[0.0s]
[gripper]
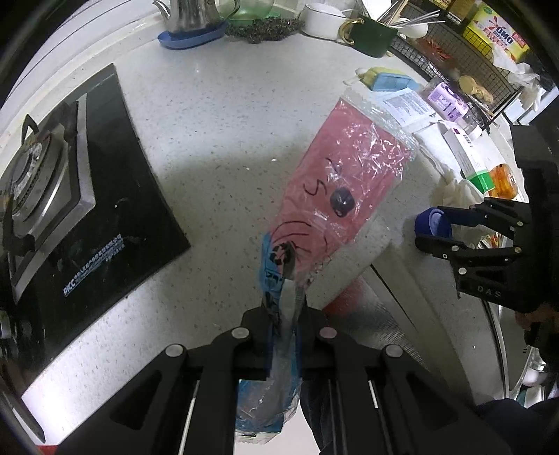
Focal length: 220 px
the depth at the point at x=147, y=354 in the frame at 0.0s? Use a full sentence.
The distance from the camera to the point at x=147, y=354 in the frame at 0.0s is 12.2 centimeters.
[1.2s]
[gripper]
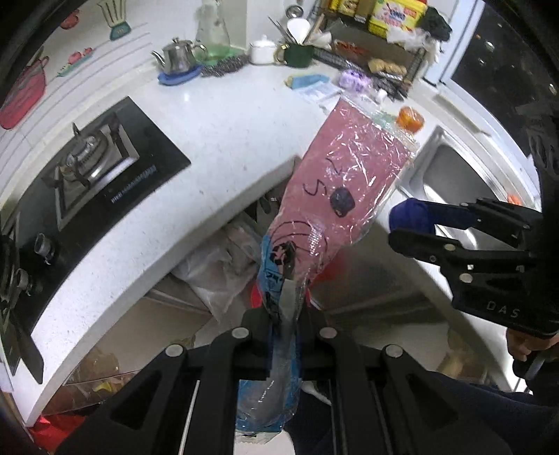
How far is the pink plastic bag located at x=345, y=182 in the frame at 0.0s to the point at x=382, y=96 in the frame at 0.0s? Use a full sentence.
The distance of the pink plastic bag located at x=345, y=182 in the frame at 0.0s from the point at x=382, y=96 in the frame at 0.0s is about 26.9 centimeters.
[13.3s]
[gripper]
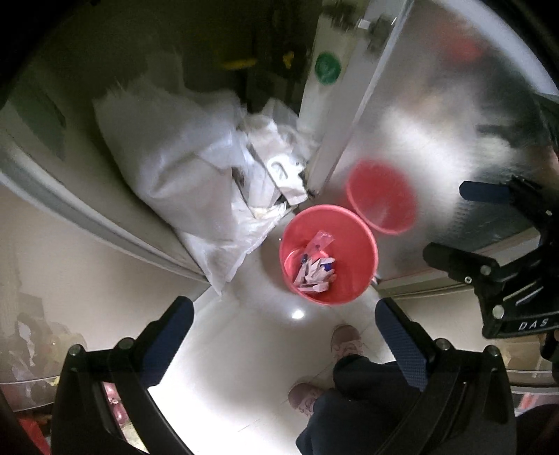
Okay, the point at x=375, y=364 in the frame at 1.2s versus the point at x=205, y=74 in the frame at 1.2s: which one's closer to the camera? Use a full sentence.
Between the point at x=205, y=74 in the frame at 1.2s and the point at x=375, y=364 in the frame at 1.2s, the nearer to the camera turns out to be the point at x=375, y=364 in the frame at 1.2s.
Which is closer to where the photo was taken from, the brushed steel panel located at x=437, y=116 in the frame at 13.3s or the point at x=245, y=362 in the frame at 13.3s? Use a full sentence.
In the depth comparison of the brushed steel panel located at x=437, y=116 in the frame at 13.3s and the point at x=245, y=362 in the frame at 13.3s, the closer one is the brushed steel panel located at x=437, y=116 in the frame at 13.3s.
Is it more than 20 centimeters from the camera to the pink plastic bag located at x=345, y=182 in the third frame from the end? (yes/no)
No
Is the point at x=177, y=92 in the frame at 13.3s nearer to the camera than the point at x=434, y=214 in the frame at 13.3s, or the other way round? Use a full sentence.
Between the point at x=434, y=214 in the frame at 13.3s and the point at x=177, y=92 in the frame at 13.3s, the one that comes first in depth is the point at x=177, y=92 in the frame at 13.3s.
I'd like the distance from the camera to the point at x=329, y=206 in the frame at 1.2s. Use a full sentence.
In camera coordinates, the point at x=329, y=206 in the frame at 1.2s has a depth of 9.2 centimeters.
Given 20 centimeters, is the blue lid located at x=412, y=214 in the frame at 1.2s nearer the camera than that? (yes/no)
Yes
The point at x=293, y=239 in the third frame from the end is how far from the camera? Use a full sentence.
The point at x=293, y=239 in the third frame from the end appears at a camera distance of 9.5 centimeters.
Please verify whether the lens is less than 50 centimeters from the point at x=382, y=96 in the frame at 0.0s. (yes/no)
Yes
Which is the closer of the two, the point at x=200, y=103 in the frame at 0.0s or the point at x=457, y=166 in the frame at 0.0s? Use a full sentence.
Looking at the point at x=200, y=103 in the frame at 0.0s and the point at x=457, y=166 in the frame at 0.0s, the camera sits closer to the point at x=200, y=103 in the frame at 0.0s.
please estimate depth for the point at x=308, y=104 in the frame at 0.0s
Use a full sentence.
The estimated depth of the point at x=308, y=104 in the frame at 0.0s from the camera is 21.4 centimeters.
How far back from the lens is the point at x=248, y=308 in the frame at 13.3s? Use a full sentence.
The distance between the lens and the point at x=248, y=308 in the frame at 13.3s is 61.6 centimeters.
